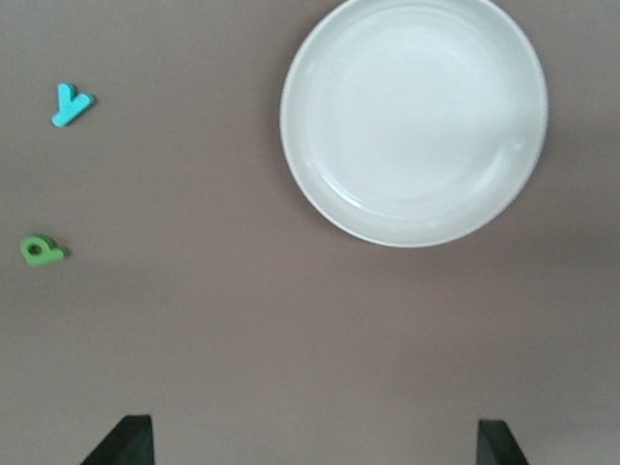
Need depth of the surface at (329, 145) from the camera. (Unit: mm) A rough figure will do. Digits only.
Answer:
430
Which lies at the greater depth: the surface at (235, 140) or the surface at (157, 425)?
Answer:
surface at (157, 425)
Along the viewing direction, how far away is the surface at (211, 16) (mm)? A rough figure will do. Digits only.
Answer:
407
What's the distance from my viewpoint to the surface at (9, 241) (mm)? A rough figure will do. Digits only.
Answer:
476
